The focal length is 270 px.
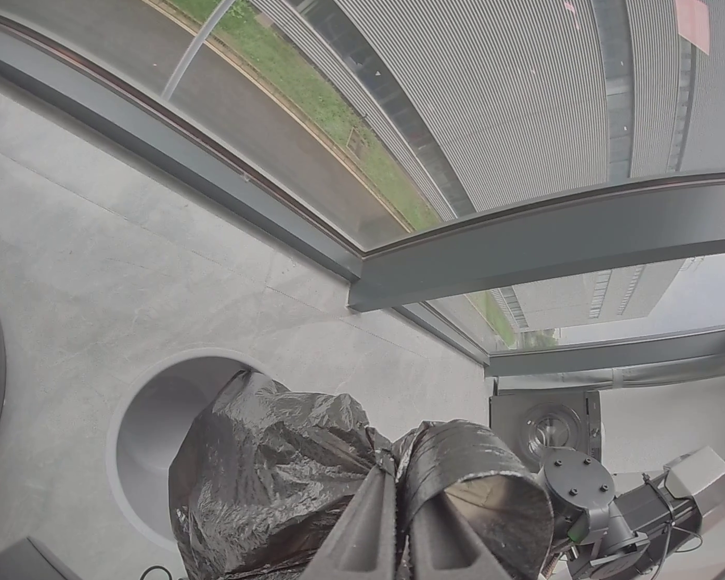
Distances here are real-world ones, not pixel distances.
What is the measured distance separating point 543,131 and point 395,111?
27.0 centimetres

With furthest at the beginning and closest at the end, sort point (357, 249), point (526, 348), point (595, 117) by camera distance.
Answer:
point (526, 348) > point (357, 249) > point (595, 117)

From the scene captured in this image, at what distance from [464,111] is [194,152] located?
1.610 feet

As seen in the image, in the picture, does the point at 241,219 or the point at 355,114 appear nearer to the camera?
the point at 355,114

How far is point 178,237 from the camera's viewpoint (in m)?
0.453

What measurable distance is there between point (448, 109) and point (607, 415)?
80.68 inches

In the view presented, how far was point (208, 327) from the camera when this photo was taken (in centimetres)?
47.1

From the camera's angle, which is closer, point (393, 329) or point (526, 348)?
point (393, 329)

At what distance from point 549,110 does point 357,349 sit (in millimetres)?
723

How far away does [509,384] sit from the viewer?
1.833 m

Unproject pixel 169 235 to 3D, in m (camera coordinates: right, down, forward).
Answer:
(-0.349, -0.105, 0.441)

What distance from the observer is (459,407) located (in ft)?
4.260

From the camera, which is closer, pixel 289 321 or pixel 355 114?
pixel 355 114

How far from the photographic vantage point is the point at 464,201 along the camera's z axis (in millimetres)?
594

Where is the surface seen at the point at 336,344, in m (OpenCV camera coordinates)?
(-0.071, 0.144, 0.708)

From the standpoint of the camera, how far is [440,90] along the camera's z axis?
1.263 ft

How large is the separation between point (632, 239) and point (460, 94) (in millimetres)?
430

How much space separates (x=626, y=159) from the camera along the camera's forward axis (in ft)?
1.204

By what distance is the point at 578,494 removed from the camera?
10.8 centimetres

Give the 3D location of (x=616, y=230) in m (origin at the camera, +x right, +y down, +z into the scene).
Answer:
(0.507, -0.142, 0.406)

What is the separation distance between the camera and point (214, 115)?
447 millimetres

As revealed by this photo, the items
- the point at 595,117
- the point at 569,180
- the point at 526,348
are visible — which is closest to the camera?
the point at 595,117

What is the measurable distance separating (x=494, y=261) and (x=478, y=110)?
1.023 feet
